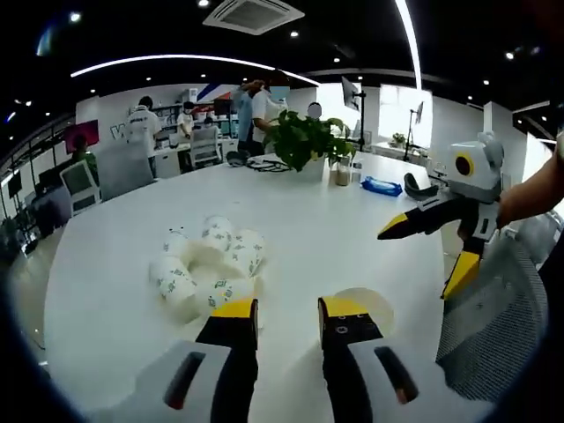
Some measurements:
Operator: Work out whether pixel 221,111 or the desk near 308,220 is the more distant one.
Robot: pixel 221,111
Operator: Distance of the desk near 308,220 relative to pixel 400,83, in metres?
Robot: 5.99
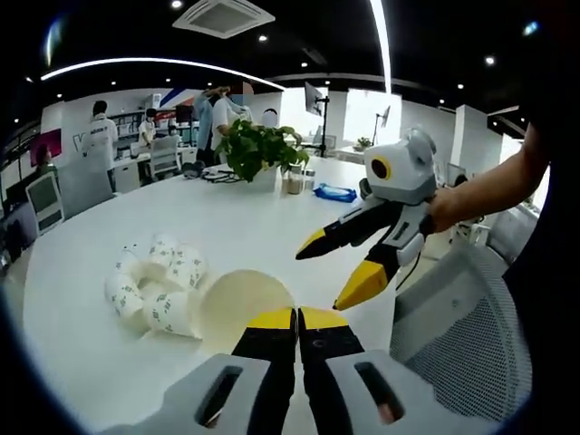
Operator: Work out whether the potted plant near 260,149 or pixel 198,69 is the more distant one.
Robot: pixel 198,69
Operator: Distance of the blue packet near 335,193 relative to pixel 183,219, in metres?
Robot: 0.58
